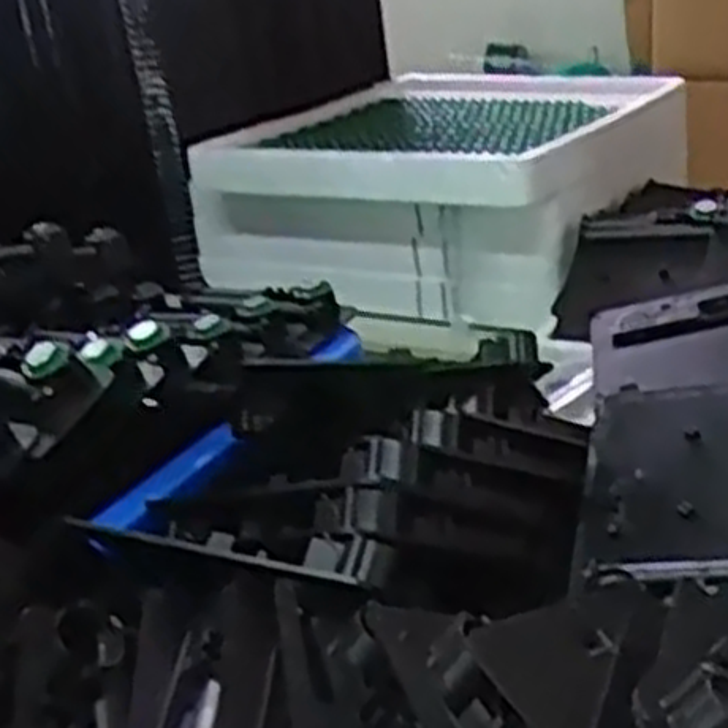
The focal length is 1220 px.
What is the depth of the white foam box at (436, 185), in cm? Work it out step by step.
Edges: (188, 167), (687, 173)
True size ≈ 39.6 cm
Apparent size = √((687 − 188)² + (173 − 167)²) = 499 px
Distance = focal length × true size / apparent size = 1220 × 39.6 / 499 = 96.8 cm
